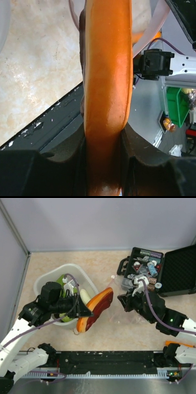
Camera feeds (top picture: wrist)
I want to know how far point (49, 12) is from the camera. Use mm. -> I'd say 361 millimetres.
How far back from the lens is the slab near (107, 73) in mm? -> 100 millimetres from the camera.
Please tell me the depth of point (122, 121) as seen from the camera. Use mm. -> Depth: 106 millimetres.
